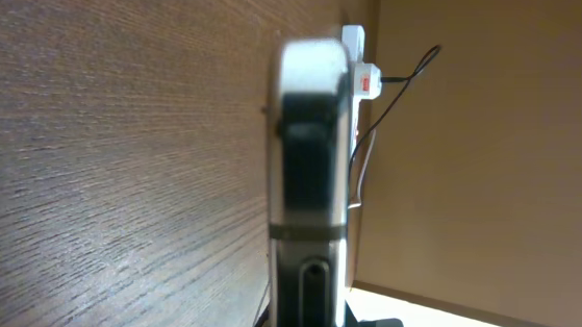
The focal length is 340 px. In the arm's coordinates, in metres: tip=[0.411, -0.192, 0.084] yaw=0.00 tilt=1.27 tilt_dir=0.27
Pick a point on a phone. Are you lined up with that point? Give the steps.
Phone: pixel (309, 184)
Spot straight below the gripper: (59, 257)
Gap right in the picture ≈ -0.030 m (measured parallel to the ground, though from here the point appears right of the landing spot)
Gap up in the picture ≈ 0.041 m
Picture right, in the arm's axes = (cos(yaw), sin(yaw)) = (cos(0.00), sin(0.00)) = (1.000, 0.000)
Picture up, in the arm's axes = (-sin(yaw), cos(yaw)) = (0.000, 1.000)
Move = gap right × picture right + gap up × picture up = -0.030 × (1.000, 0.000) + 0.041 × (0.000, 1.000) = (-0.030, 0.041) m
Goal = tip + move = (0.411, -0.192) + (-0.030, 0.041) = (0.381, -0.151) m
Distance to move = √((-0.030)² + 0.041²) = 0.051 m
Lined up (within 0.02 m)? 0.051 ≥ 0.02, so no
